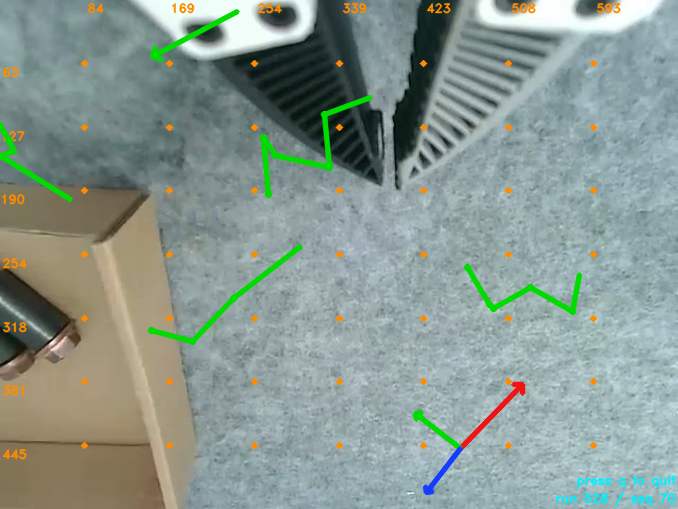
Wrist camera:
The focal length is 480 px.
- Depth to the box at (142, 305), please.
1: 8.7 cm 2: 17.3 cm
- 2
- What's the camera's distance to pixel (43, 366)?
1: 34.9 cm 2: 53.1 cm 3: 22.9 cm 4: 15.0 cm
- 3
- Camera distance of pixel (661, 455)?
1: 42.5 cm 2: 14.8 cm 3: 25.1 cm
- 3
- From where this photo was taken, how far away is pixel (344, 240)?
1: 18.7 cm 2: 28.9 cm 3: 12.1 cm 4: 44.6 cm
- 1
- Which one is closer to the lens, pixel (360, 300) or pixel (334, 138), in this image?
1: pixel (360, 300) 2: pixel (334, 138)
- 2
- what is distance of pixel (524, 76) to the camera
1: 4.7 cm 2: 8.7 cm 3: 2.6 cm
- 2
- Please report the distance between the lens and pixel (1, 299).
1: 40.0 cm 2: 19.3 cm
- 2
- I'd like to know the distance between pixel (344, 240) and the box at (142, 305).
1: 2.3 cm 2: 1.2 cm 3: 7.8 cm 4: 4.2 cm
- 3
